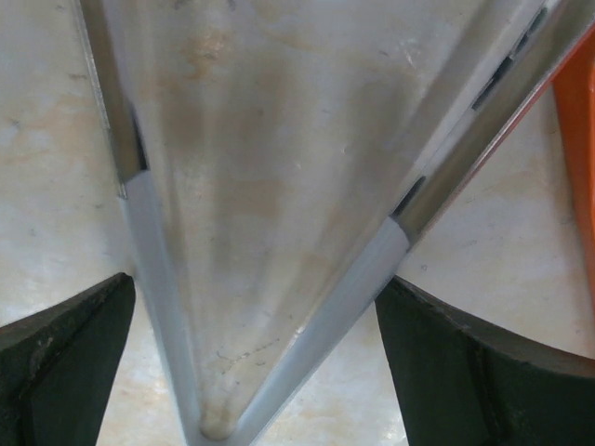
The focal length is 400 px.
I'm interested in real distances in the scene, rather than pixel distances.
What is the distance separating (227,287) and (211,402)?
0.066 m

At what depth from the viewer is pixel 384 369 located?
6.89 inches

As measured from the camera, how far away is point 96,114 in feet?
0.394

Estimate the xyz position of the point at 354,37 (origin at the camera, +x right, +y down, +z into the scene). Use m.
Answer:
(0.016, -0.052, 0.115)

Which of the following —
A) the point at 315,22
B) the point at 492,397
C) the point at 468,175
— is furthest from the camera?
the point at 468,175

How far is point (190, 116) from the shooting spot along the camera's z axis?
0.122m

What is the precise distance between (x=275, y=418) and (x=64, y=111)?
0.514 ft

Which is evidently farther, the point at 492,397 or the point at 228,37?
the point at 228,37

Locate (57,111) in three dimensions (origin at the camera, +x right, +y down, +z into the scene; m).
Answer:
(-0.075, -0.035, 0.119)

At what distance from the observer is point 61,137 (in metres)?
0.123

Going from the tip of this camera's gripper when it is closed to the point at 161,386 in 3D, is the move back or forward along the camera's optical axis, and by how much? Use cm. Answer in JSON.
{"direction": "forward", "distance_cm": 2.7}

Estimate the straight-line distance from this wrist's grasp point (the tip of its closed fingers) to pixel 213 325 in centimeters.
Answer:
3.0

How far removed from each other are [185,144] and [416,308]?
0.085 metres

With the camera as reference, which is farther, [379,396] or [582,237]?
[379,396]

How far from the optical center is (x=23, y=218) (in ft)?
0.442

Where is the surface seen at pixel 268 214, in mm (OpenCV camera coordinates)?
(-10, -3, 139)

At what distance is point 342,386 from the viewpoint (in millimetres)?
179

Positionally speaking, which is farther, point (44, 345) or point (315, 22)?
point (315, 22)

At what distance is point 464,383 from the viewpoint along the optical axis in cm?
8.8

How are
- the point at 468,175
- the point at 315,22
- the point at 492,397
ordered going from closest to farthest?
the point at 492,397, the point at 315,22, the point at 468,175

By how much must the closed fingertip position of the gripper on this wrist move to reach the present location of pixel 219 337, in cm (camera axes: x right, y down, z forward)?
(-1.6, 2.6, 1.5)

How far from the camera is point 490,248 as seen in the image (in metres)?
0.149

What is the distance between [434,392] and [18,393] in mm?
93

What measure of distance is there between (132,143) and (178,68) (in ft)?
0.093

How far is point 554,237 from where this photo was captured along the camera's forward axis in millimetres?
148

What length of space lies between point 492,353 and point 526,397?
0.040ft

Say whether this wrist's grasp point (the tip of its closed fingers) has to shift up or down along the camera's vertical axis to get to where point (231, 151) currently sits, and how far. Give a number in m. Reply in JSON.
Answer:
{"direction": "up", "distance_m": 0.044}
